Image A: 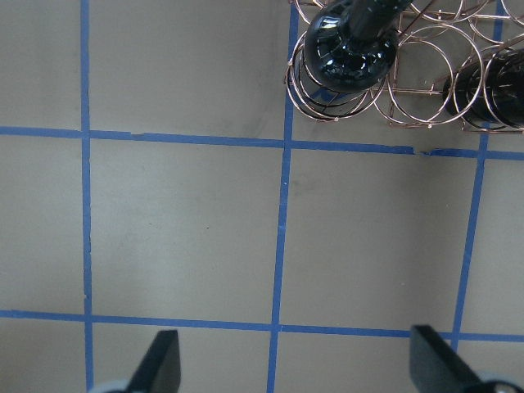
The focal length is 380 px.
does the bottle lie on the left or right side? right
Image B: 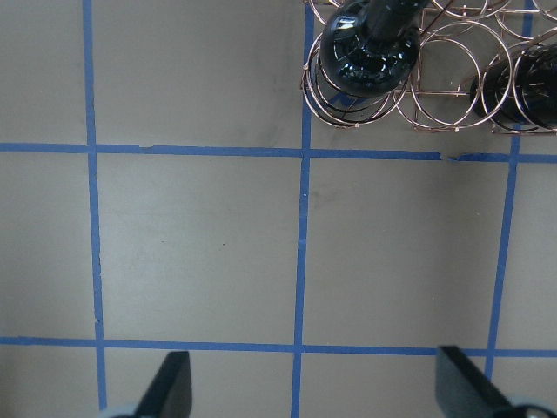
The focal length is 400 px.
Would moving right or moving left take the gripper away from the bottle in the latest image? left
